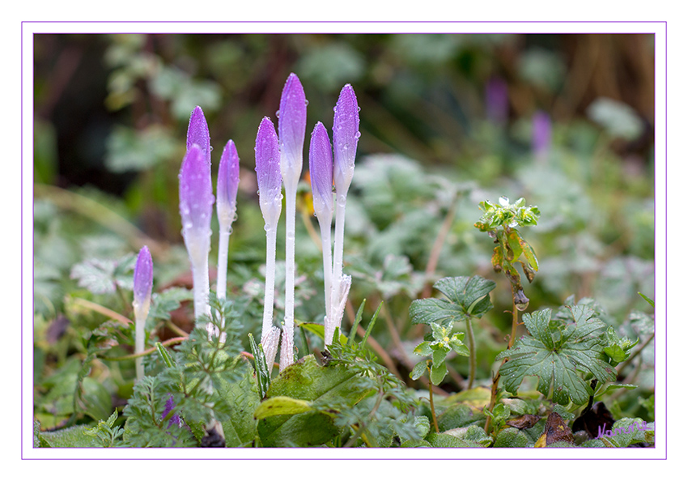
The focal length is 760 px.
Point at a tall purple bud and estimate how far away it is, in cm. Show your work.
Location: (290, 178)
Opposite edges: (282, 368), (292, 74)
Apparent span = sqrt((292 - 282)^2 + (368 - 74)^2) = 294 px
True span ≈ 10.1 cm
Distance = focal length * true span / apparent span = 760 * 10.1 / 294 = 26.1 cm
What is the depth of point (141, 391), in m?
0.25
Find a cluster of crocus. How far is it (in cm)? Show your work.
Location: (271, 180)
Opposite edges: (266, 360), (293, 74)
Apparent span = sqrt((293 - 266)^2 + (360 - 74)^2) = 287 px
True span ≈ 10.1 cm
Distance = focal length * true span / apparent span = 760 * 10.1 / 287 = 26.7 cm
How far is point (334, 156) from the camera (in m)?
0.27
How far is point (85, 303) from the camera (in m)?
0.37
